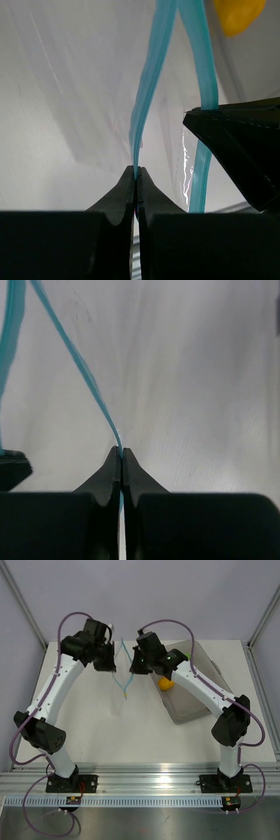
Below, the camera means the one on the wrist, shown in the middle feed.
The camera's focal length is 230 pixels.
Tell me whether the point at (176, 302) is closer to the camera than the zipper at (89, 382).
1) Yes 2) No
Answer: 1) Yes
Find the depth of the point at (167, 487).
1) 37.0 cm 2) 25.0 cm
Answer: 1) 37.0 cm
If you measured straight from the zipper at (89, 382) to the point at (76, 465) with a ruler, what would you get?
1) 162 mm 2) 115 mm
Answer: 1) 162 mm
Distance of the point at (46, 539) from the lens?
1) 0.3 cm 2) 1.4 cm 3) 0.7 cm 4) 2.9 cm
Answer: 4) 2.9 cm
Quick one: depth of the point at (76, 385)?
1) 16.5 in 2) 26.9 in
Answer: 1) 16.5 in
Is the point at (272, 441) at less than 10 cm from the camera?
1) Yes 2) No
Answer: 2) No
